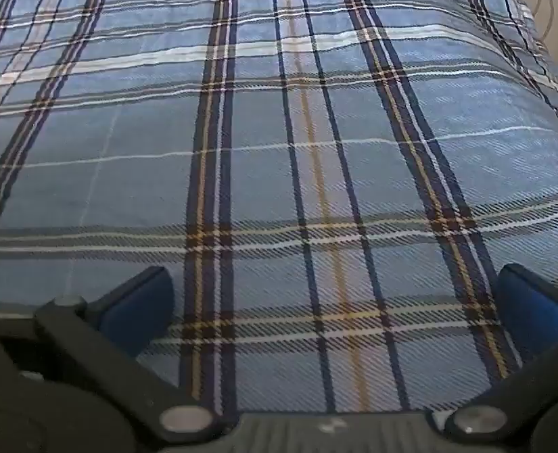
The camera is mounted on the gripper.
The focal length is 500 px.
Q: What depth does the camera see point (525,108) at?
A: From the viewpoint of this photo, point (525,108) is 21.4 centimetres away.
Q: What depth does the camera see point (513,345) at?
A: From the viewpoint of this photo, point (513,345) is 13.5 centimetres away.
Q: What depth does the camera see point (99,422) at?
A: From the viewpoint of this photo, point (99,422) is 5.8 centimetres away.
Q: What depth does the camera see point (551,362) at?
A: From the viewpoint of this photo, point (551,362) is 6.6 centimetres away.
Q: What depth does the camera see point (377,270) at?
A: From the viewpoint of this photo, point (377,270) is 16.1 centimetres away.
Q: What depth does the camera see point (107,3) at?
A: From the viewpoint of this photo, point (107,3) is 33.0 centimetres away.
